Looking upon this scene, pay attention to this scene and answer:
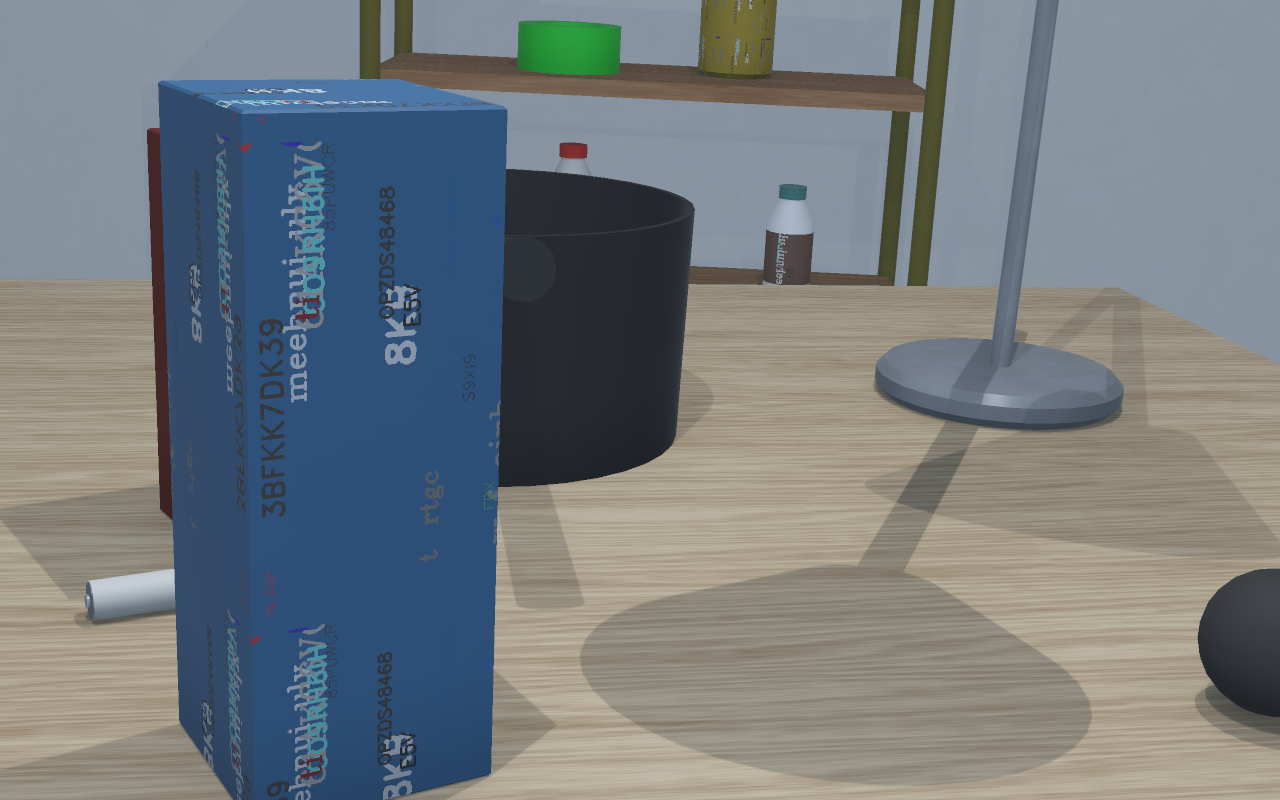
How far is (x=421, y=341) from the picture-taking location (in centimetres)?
44.2

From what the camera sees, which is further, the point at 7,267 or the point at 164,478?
the point at 7,267

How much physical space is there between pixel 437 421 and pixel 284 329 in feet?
0.171

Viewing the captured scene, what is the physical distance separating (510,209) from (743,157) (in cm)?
238.3

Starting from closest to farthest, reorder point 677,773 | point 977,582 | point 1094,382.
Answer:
point 677,773 < point 977,582 < point 1094,382

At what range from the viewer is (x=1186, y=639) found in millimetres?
614

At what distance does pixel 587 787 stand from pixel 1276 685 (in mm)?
227

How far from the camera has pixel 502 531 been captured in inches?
27.09

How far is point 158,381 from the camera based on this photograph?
0.674 m

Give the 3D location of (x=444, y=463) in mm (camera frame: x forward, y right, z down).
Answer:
(455, -54, 18)

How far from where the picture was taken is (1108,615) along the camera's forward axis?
0.632 meters

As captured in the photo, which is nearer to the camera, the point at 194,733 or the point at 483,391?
the point at 483,391

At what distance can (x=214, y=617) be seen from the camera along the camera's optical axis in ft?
1.533

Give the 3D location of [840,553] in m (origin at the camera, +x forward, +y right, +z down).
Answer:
(0.682, 0.083, 0.064)

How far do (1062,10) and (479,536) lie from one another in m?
2.925

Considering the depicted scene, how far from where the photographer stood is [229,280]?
1.386 feet

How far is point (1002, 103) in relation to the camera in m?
3.202
